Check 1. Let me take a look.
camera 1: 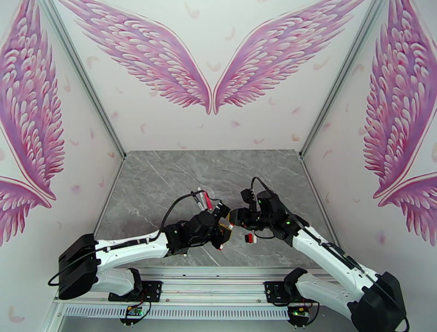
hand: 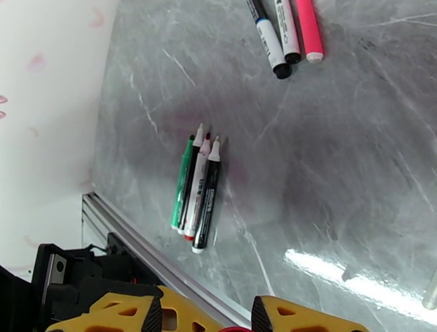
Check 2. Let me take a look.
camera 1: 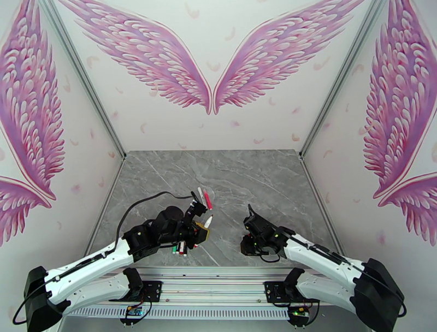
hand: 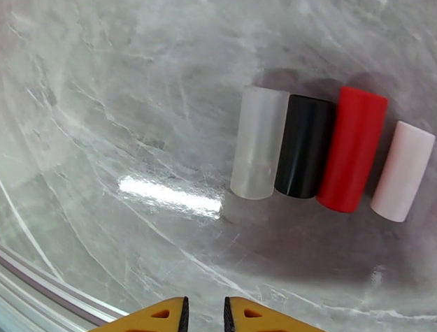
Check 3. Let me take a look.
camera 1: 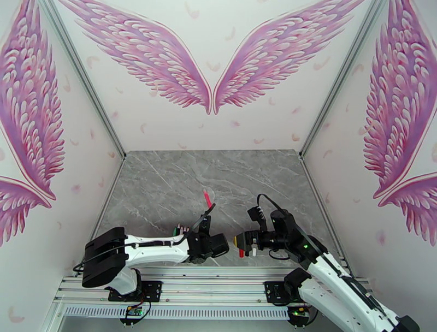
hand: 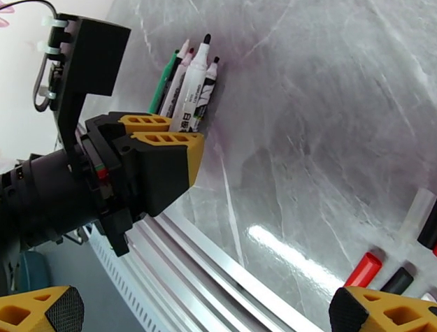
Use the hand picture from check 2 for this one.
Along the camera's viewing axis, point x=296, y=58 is 9.3 centimeters out.
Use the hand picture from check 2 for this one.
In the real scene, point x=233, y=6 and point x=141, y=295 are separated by 14.3 centimeters, point to point.
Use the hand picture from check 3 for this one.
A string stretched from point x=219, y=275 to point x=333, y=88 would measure 19.8 centimeters.
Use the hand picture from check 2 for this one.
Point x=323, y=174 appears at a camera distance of 9.0 centimeters.
